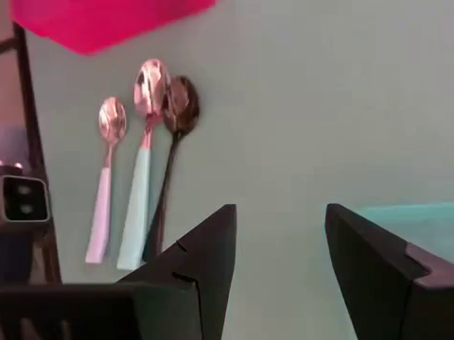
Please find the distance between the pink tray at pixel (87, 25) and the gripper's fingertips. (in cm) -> Roughly 28.8 centimetres.
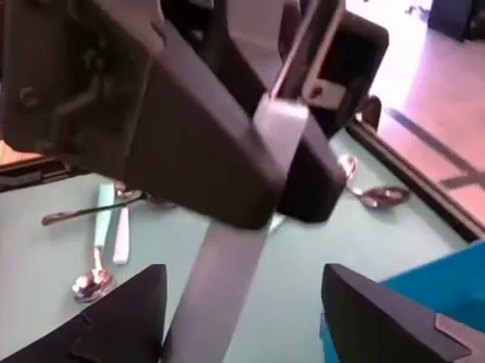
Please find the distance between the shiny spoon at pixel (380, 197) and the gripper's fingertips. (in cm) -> Roughly 38.7 centimetres.
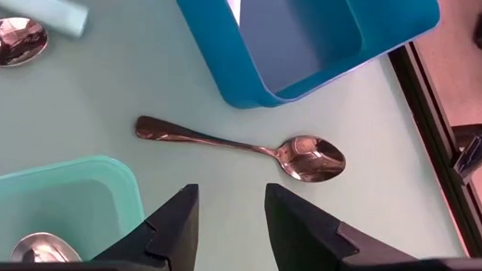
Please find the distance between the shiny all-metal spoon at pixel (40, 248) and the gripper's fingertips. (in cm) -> Roughly 13.7 centimetres.
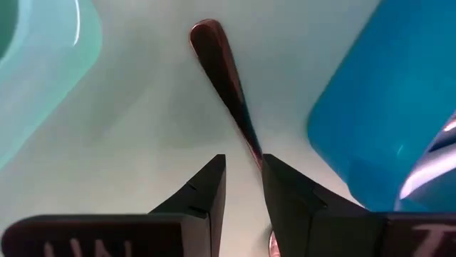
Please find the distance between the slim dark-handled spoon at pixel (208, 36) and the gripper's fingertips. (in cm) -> Roughly 6.5 centimetres.
